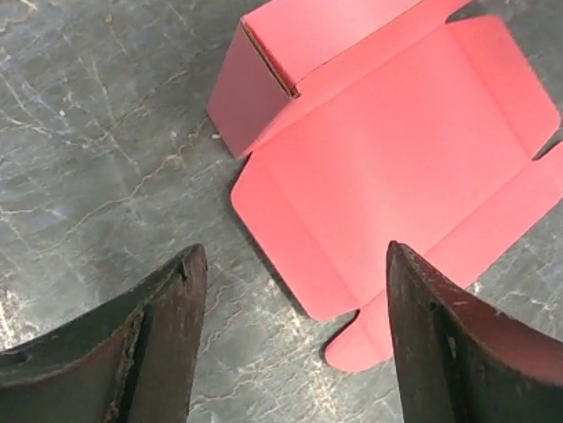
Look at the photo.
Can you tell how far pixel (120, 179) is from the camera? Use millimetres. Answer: 206 mm
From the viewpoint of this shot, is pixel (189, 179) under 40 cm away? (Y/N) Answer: Y
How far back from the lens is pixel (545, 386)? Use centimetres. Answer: 5.5 cm
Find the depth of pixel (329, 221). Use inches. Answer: 8.9 in
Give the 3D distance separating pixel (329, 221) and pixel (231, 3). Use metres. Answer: 0.100 m
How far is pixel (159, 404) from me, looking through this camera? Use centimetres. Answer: 10.6 cm
